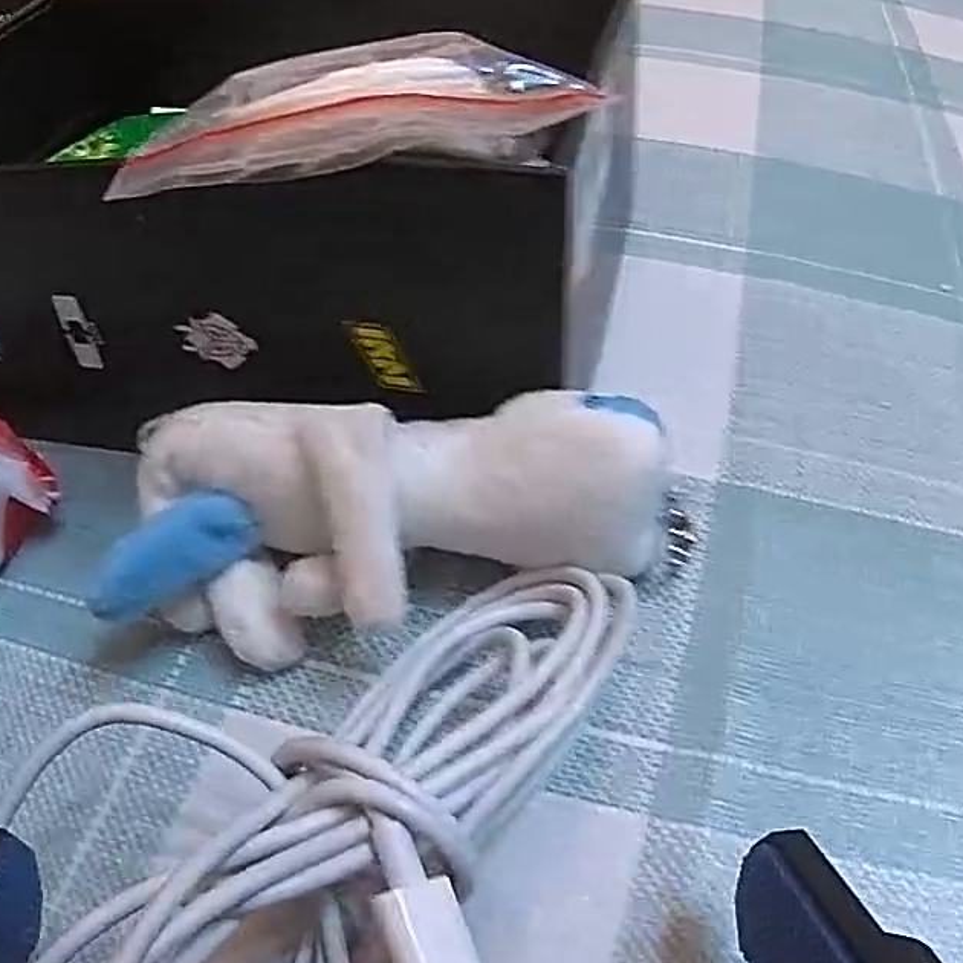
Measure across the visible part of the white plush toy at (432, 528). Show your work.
Actual span ≈ 9.1 cm
Edge pixels: (120, 540), (665, 520)
Span in the image = sqrt((665 - 120)^2 + (540 - 520)^2) = 545 px
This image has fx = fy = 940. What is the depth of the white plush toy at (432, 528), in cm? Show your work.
Distance from the camera = focal length * actual span / span in the image = 940 * 9.1 / 545 = 15.7 cm
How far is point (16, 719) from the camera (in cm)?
16.5
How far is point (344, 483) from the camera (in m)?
0.146
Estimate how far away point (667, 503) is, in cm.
17.8
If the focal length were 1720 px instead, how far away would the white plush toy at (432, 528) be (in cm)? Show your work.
Distance from the camera = focal length * actual span / span in the image = 1720 * 9.1 / 545 = 28.7 cm
